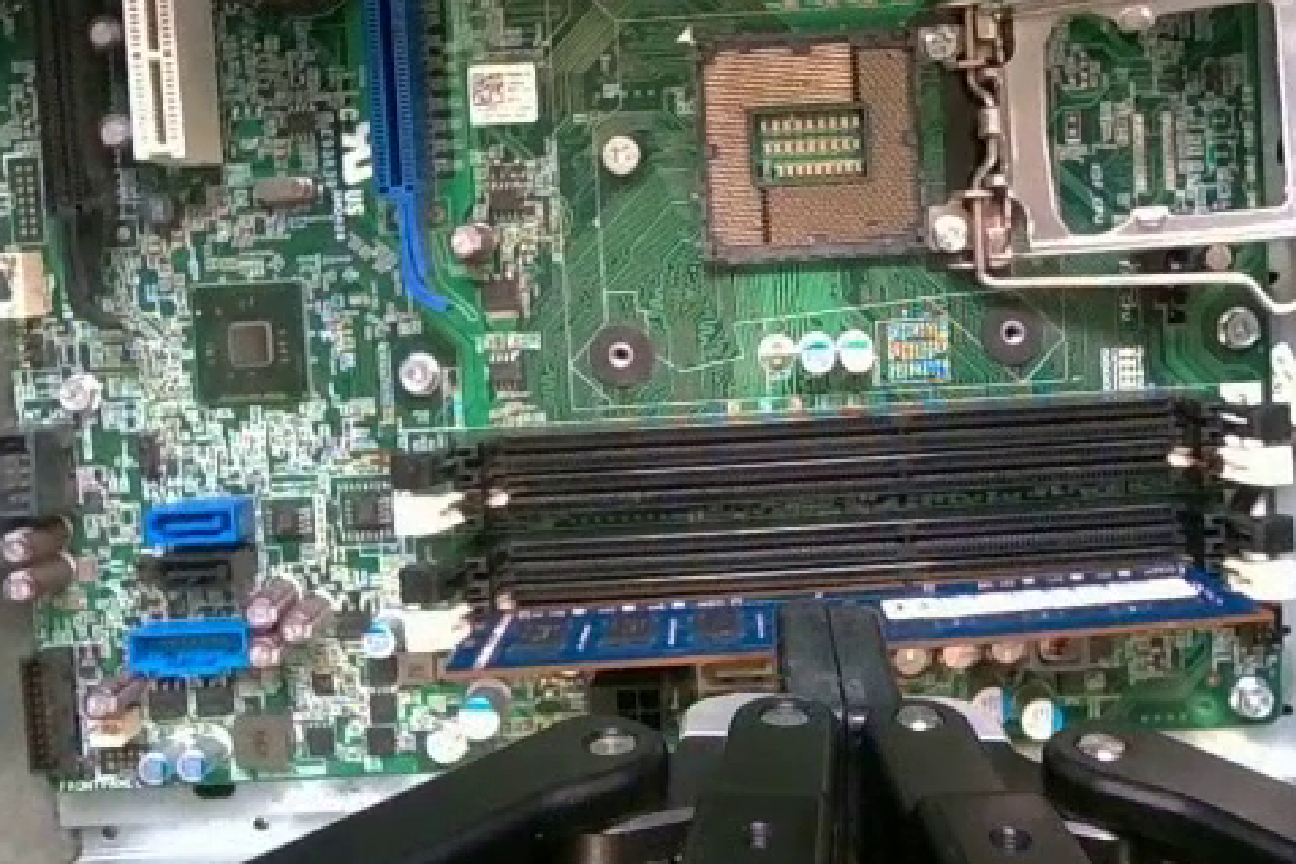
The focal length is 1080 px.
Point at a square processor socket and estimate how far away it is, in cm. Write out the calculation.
Pixel: (805, 145)
Edge pixels: (806, 45), (816, 256)
Size in the image = √((816 - 806)² + (256 - 45)²) = 211 px
Real size ≈ 4.0 cm
Depth = focal length × real size / size in the image = 1080 × 4.0 / 211 = 20.5 cm
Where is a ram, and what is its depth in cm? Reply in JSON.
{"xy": [968, 609], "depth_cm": 18.1}
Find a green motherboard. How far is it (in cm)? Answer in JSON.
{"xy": [590, 270], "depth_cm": 20.6}
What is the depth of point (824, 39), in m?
0.20
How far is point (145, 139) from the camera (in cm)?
19.2
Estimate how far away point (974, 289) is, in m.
0.21
